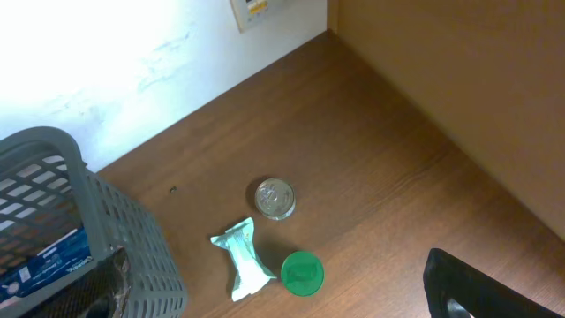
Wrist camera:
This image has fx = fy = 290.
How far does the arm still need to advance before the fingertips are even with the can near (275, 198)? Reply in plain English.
The gripper's remaining advance to be level with the can near (275, 198) is 386 millimeters.
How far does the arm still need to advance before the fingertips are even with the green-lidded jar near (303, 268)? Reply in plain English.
The gripper's remaining advance to be level with the green-lidded jar near (303, 268) is 255 millimeters.
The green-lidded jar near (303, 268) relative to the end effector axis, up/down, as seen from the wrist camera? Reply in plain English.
The TCP, moving up or down in the tool frame to center on the green-lidded jar near (303, 268), needs to go 263 millimeters down.
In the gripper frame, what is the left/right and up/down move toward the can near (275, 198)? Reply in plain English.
Aligning the claw with the can near (275, 198) in gripper coordinates takes 10 millimeters to the left and 221 millimeters down.
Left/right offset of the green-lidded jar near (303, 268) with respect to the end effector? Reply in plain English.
Seen from the wrist camera, the green-lidded jar near (303, 268) is offset from the fingertips by 34 millimeters to the right.
